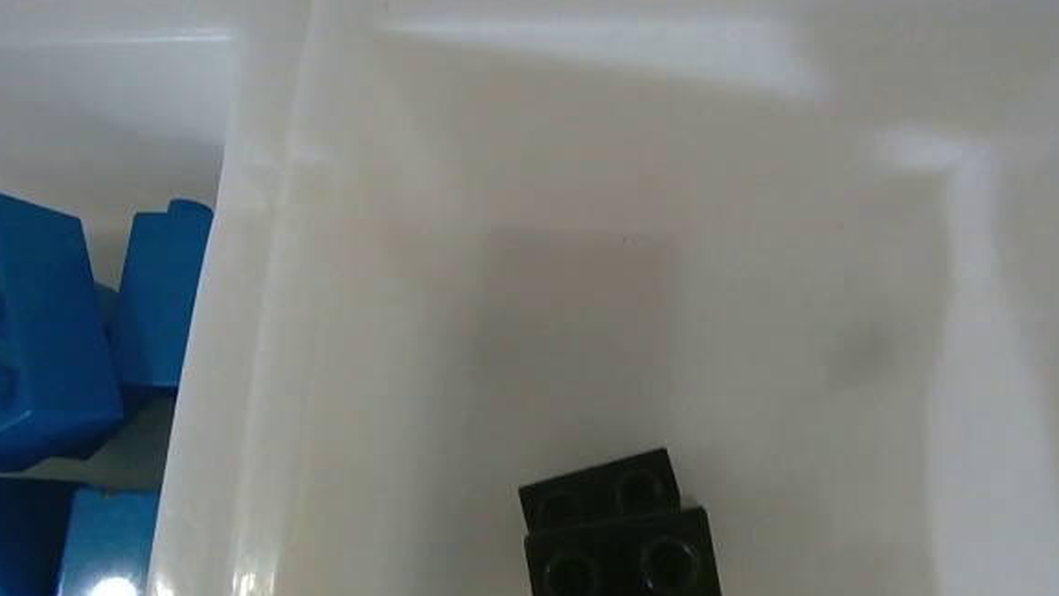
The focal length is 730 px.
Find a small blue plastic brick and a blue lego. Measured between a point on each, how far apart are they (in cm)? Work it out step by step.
Small blue plastic brick: pixel (111, 527), depth ≈ 14.2 cm
Blue lego: pixel (54, 385), depth ≈ 13.7 cm
Offset in the image plane ≈ 2.9 cm
Depth offset = 14.2 - 13.7 = 0.5 cm
Distance = √(offset in the image plane² + depth offset²) = √(2.9² + 0.5²) = 2.9 cm
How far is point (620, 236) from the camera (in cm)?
17.4
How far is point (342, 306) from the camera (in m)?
0.109
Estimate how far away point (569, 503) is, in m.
0.145
